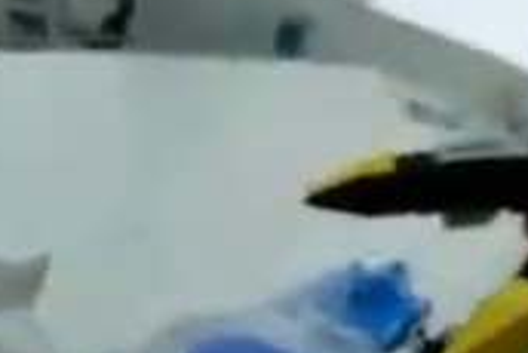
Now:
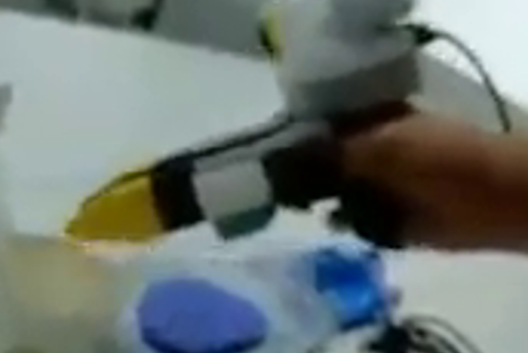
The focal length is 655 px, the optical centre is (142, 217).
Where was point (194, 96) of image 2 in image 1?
[188, 110]
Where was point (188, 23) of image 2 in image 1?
[158, 22]
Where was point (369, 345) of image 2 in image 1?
out of view
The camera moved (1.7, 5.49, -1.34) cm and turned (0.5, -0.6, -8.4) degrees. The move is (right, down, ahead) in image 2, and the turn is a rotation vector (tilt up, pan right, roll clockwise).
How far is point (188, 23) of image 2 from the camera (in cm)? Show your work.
Match in image 1: (158, 22)
Lens distortion: too large to triangulate
Depth ≈ 198.5 cm
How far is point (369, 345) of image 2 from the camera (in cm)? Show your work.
Match in image 1: out of view, so can't triangulate
Depth ≈ 51.9 cm
